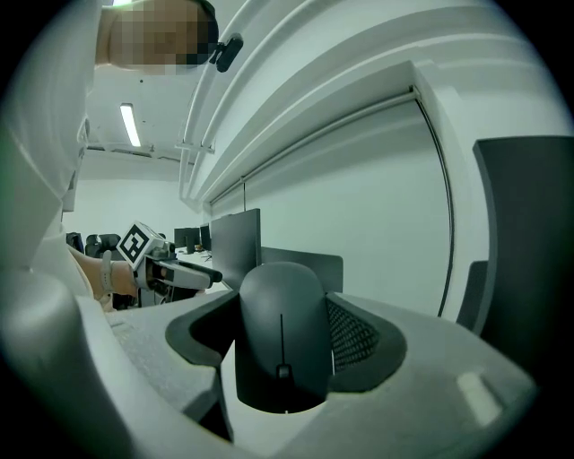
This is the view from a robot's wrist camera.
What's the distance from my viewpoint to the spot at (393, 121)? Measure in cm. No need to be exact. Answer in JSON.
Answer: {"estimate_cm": 49}
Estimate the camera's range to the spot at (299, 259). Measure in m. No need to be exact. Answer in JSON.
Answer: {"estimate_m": 0.65}
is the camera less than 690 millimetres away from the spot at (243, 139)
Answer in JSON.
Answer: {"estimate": false}
